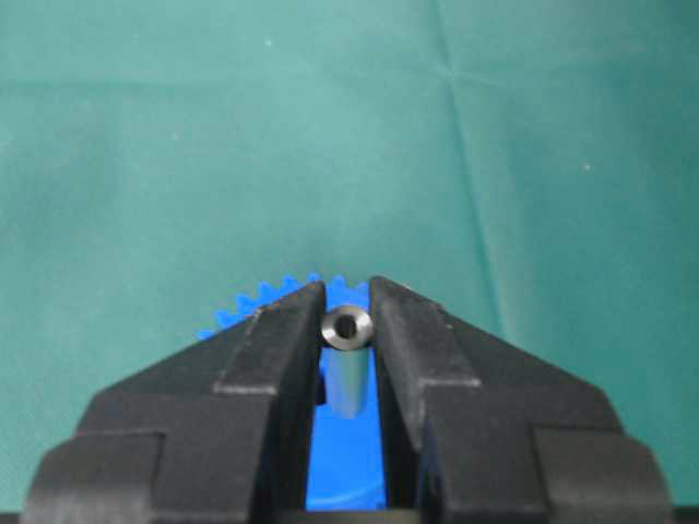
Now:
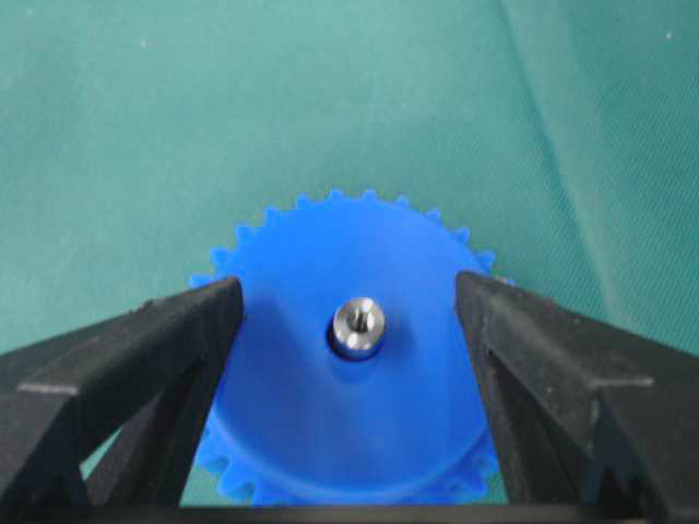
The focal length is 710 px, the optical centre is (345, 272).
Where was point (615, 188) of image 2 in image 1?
[530, 287]
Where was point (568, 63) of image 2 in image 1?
[505, 184]
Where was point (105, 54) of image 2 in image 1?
[143, 143]
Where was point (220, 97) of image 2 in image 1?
[231, 187]
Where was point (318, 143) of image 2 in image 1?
[304, 231]
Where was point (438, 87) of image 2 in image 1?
[402, 194]
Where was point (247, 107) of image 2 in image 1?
[251, 197]
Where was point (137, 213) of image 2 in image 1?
[158, 274]
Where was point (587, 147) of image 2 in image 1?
[512, 253]
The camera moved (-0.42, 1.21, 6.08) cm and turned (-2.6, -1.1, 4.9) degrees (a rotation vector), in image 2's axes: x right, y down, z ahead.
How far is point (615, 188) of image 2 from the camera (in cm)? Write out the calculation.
In image 1: (530, 287)
Lens distortion: small
Without the rotation = (530, 287) rotated by (2.6, 1.1, -4.9) degrees = (544, 238)
Shift in x = 544 - 615 = -71 px
Pixels from centre = 544 - 345 = 199 px
Depth = (focal length × move right - pixels from centre × move ahead) / shift = (710 × (-0.42) - 199 × 6.08) / (-71) = (-298.2 - 1209.92) / (-71) = -1508.12 / (-71) = 21.2 cm
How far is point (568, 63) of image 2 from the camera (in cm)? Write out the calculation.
In image 1: (505, 184)
Lens distortion: small
Without the rotation = (505, 184) rotated by (2.6, 1.1, -4.9) degrees = (511, 137)
Shift in y = 137 - 63 = 74 px
Pixels from centre = 137 - 272 = -135 px
Depth = (focal length × move down - pixels from centre × move ahead) / shift = (710 × 1.21 - (-135) × 6.08) / 74 = (859.1 - (-820.8)) / 74 = 1679.9 / 74 = 22.7 cm
